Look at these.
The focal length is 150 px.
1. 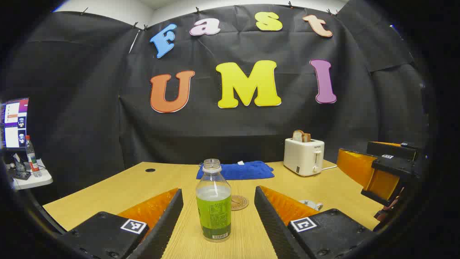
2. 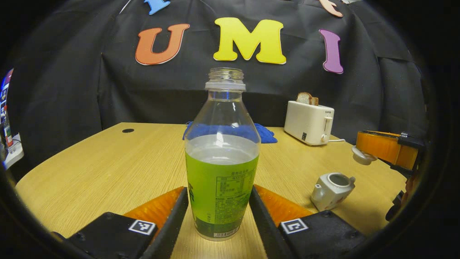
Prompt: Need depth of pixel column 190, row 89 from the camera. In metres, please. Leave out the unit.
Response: 0.575

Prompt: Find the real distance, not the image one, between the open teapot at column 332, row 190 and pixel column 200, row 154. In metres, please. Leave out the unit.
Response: 0.189

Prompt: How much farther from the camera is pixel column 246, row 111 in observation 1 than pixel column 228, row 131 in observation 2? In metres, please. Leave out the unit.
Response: 0.610

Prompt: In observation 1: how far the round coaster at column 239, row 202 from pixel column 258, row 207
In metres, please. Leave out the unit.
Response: 0.275

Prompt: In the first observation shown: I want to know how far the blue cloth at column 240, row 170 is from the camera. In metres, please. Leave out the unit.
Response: 0.604

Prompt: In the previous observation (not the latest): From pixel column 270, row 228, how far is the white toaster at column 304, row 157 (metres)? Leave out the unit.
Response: 0.495

